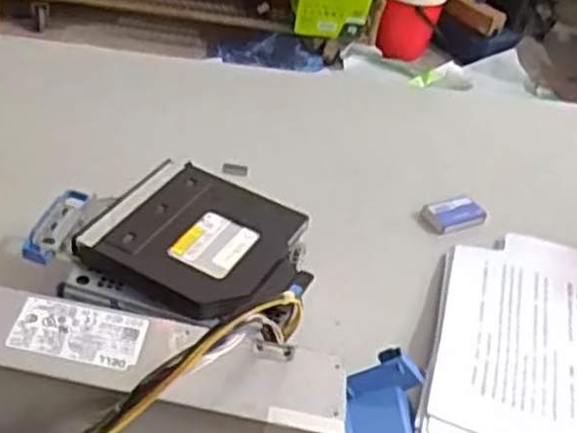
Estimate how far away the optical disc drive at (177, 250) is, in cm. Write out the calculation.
Edges: (124, 193), (312, 277)
True span ≈ 15.2 cm
Span in the image = √((312 − 124)² + (277 − 193)²) = 206 px
Focal length ≈ 750 px
Depth = focal length × true span ÷ span in the image = 750 × 15.2 ÷ 206 = 55.3 cm
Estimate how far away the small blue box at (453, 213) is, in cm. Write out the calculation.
Edges: (423, 222), (482, 207)
True span ≈ 5.5 cm
Span in the image = √((482 − 423)² + (222 − 207)²) = 61 px
Depth = focal length × true span ÷ span in the image = 750 × 5.5 ÷ 61 = 67.6 cm
